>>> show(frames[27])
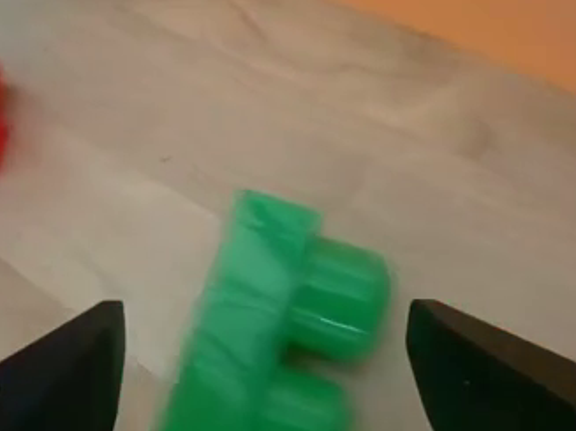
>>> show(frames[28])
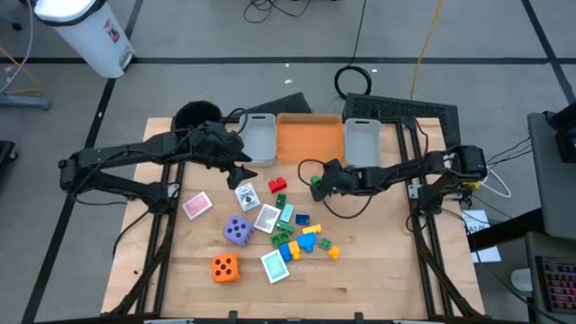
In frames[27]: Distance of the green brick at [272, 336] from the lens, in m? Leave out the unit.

0.122

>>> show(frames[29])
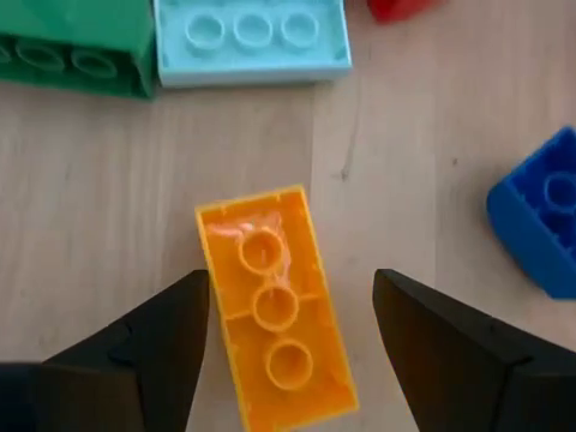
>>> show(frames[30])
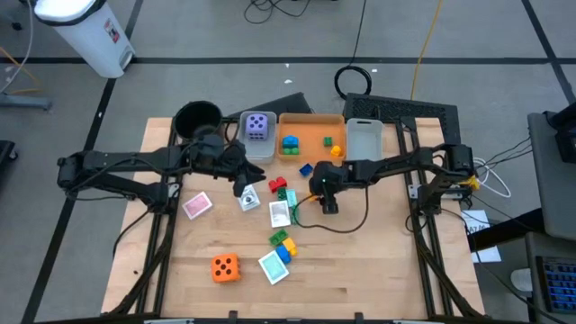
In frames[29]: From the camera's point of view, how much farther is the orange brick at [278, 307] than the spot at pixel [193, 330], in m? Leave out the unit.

0.021

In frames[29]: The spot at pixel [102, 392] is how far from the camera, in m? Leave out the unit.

0.046

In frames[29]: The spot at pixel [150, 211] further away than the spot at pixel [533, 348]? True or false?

True.

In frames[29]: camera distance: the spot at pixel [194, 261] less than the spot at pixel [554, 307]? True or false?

True.

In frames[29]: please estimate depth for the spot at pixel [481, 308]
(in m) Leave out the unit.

0.142

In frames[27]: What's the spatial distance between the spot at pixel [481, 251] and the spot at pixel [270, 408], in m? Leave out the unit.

0.069

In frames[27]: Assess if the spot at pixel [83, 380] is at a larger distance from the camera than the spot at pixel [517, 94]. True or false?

False.

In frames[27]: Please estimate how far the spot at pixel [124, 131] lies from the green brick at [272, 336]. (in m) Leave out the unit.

0.092

